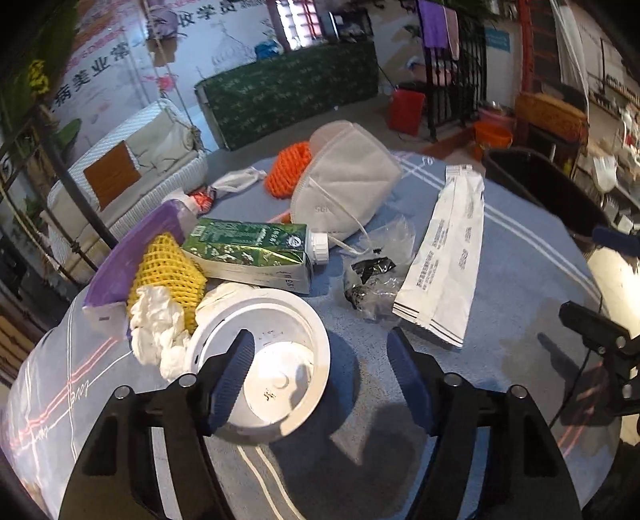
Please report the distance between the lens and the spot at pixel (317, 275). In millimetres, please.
The depth is 213 millimetres.

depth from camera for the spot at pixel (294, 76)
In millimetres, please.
1700 millimetres from the camera.

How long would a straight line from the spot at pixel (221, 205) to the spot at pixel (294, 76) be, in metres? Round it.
Approximately 2.14 metres.

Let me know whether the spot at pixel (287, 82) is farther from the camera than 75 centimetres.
Yep

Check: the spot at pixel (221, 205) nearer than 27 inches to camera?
Yep

